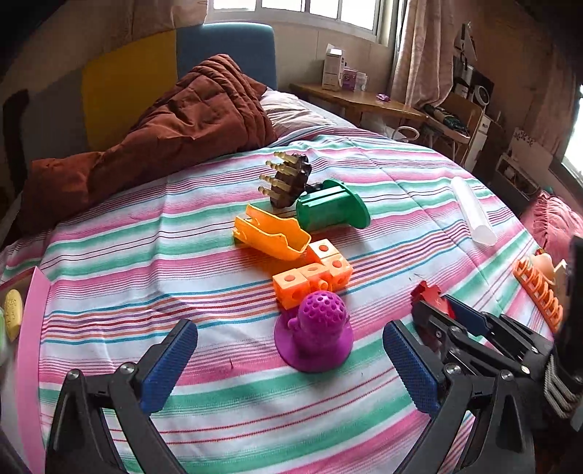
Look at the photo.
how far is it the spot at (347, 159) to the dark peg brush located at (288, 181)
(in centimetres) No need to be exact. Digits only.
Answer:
17
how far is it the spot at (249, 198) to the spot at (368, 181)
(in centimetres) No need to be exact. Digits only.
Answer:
17
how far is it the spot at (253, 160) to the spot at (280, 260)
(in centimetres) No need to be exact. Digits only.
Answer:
19
